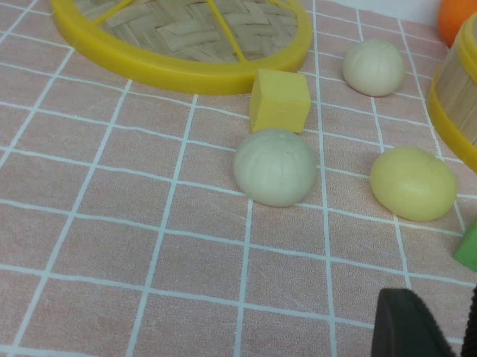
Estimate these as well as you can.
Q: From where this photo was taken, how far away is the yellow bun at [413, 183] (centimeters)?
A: Seen from the camera, the yellow bun at [413, 183] lies at a depth of 31.3 centimeters.
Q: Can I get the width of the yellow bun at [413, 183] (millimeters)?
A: From the image, the width of the yellow bun at [413, 183] is estimated at 58 millimeters.
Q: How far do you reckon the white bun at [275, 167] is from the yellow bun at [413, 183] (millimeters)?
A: Between the white bun at [275, 167] and the yellow bun at [413, 183], the distance is 91 millimeters.
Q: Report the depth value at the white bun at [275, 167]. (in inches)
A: Seen from the camera, the white bun at [275, 167] lies at a depth of 11.5 inches.
